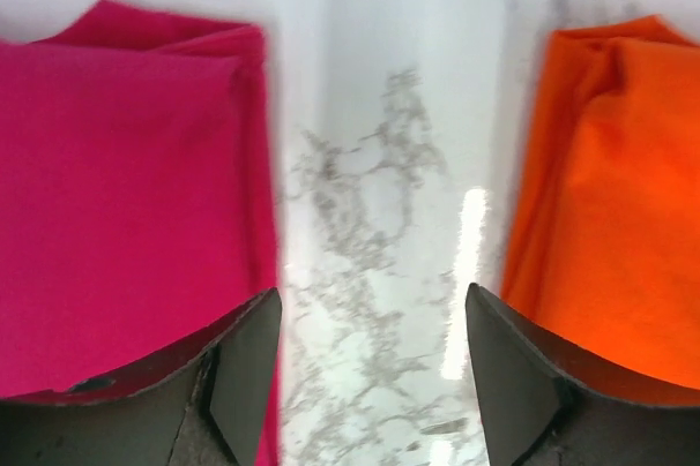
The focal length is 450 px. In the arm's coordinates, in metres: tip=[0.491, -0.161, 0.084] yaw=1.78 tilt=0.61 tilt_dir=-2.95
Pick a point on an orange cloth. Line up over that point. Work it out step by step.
Orange cloth: at (622, 263)
Where the gripper would land: (371, 243)
Offset right in the image ≈ 0.102 m
Offset up in the image ≈ 0.000 m
Image right, in the arm's axes = (cos(yaw), sin(yaw)) = (cos(1.78), sin(1.78)) = (-0.208, 0.978)
Image up, in the arm's axes = (-sin(yaw), cos(yaw)) = (-0.978, -0.208)
Move = offset right × image right + offset up × image up = 0.102 × (-0.208, 0.978) + 0.000 × (-0.978, -0.208) = (-0.021, 0.100) m
Goal = tip + move = (0.491, -0.161) + (-0.021, 0.100) = (0.470, -0.061) m
Length of the move = √((-0.021)² + 0.100²) = 0.102 m
Lined up before the move (within 0.02 m)? 0.102 ≥ 0.02, so no
